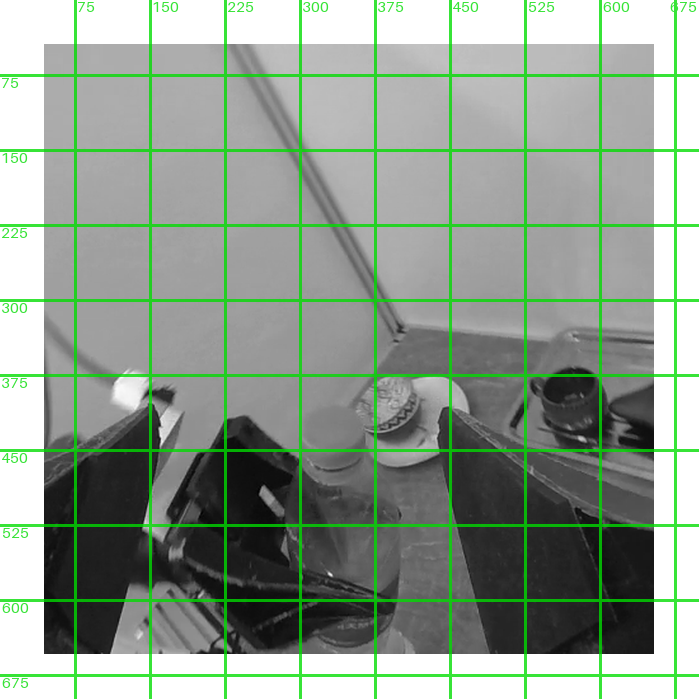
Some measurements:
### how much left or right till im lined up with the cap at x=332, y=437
Right: 16 mm

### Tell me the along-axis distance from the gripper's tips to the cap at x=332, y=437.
About 40 mm

